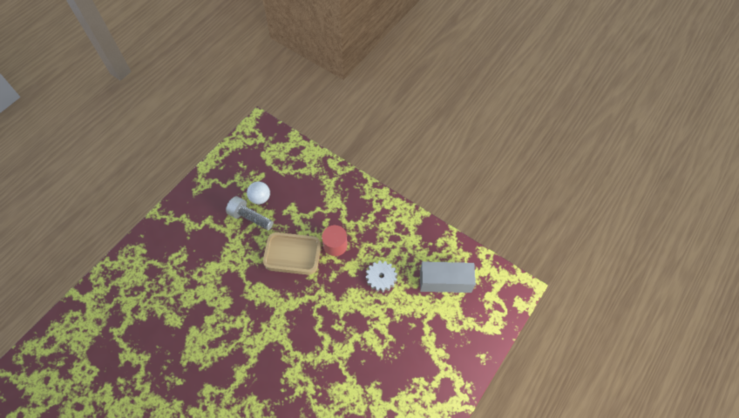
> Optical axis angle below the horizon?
62 degrees
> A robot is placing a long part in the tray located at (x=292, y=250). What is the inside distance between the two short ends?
9 cm
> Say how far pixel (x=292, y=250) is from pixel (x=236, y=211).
13 cm
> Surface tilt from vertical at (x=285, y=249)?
90 degrees
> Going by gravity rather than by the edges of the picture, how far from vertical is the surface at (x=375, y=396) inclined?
90 degrees
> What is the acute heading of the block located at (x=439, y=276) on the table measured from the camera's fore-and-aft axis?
90 degrees
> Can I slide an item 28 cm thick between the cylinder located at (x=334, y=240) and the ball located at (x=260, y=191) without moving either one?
no
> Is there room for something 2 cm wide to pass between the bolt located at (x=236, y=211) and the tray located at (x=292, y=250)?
no
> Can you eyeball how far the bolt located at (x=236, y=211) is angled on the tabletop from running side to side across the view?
30 degrees
